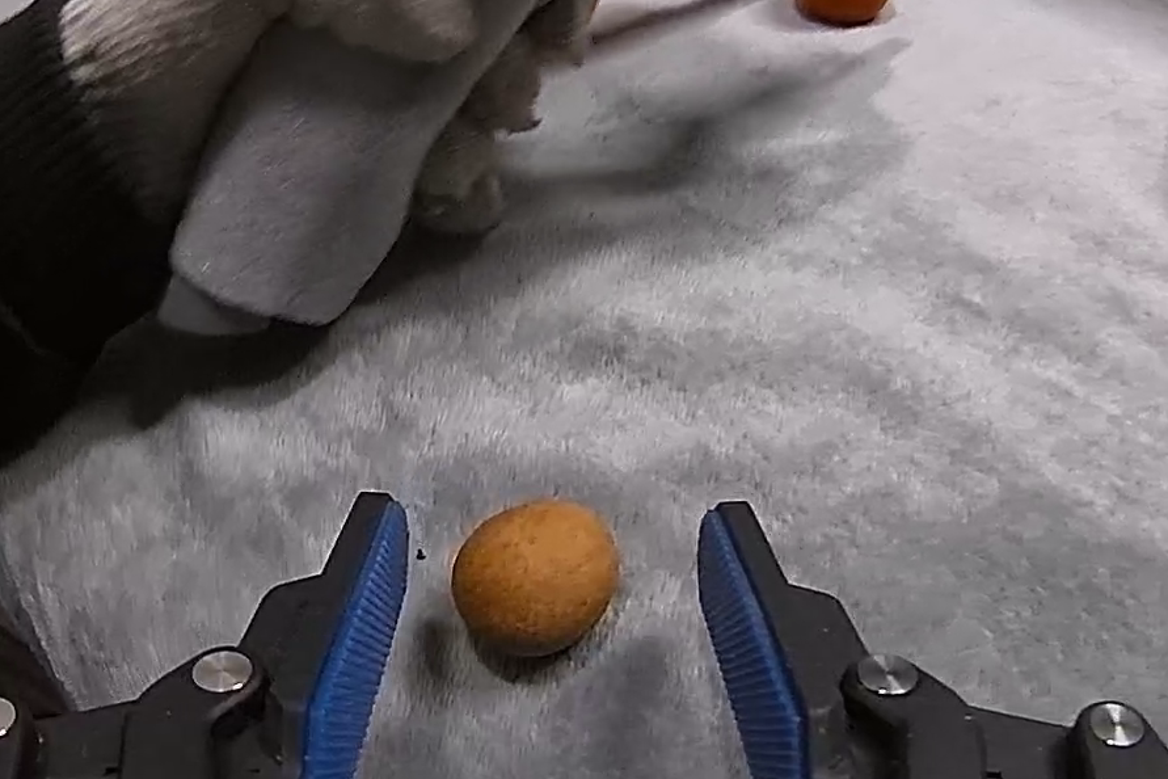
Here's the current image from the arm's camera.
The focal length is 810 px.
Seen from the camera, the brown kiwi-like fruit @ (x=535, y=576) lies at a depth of 0.123 metres.
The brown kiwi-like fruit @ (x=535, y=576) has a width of 0.029 metres.
